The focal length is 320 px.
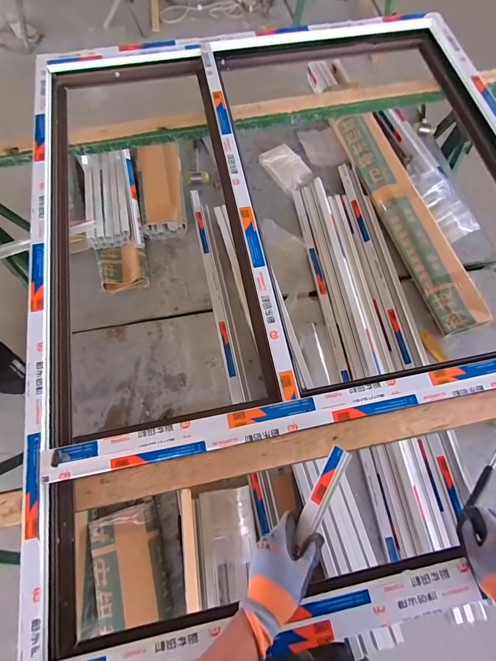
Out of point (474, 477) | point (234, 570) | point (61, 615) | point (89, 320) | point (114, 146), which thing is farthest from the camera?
point (89, 320)

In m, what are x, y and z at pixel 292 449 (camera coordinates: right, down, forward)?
(0.081, 0.217, 0.595)

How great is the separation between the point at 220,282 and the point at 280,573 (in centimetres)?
69.1

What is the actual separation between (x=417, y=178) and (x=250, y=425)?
3.333ft

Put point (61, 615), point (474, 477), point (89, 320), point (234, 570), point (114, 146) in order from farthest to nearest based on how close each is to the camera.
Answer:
point (89, 320)
point (114, 146)
point (474, 477)
point (234, 570)
point (61, 615)

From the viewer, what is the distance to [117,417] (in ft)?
2.677

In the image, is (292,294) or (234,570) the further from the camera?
(292,294)

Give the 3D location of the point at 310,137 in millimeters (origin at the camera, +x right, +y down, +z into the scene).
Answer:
(221, -687, 1156)

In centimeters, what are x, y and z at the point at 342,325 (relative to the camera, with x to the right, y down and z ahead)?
(25.9, -1.3, 88.7)

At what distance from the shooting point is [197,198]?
1037 mm

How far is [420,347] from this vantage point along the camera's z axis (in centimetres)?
86.3

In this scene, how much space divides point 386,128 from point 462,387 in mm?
969

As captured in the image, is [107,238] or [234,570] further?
[107,238]

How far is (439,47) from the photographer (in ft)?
3.132

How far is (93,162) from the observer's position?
1032 millimetres

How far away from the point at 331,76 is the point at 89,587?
5.404 ft

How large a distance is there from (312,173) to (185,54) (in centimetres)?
48.6

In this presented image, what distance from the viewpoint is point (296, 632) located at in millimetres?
453

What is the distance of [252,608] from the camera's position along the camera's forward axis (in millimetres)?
408

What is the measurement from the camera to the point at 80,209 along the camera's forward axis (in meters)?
0.993

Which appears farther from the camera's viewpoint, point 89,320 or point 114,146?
point 89,320

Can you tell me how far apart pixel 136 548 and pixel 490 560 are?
0.619m

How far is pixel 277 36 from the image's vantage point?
0.928 meters
